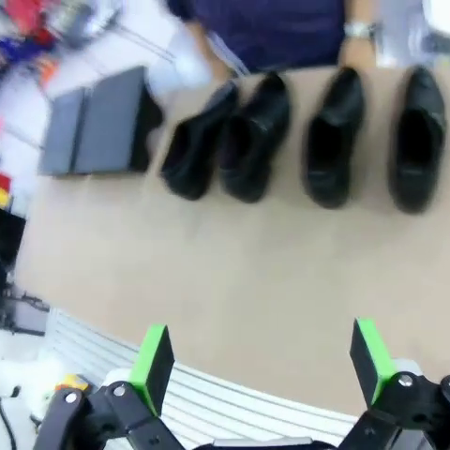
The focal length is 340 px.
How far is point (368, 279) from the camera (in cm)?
47.1
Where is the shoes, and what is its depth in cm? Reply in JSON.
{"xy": [333, 136], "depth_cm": 48.9}
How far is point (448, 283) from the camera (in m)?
0.419
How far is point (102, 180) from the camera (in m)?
0.810
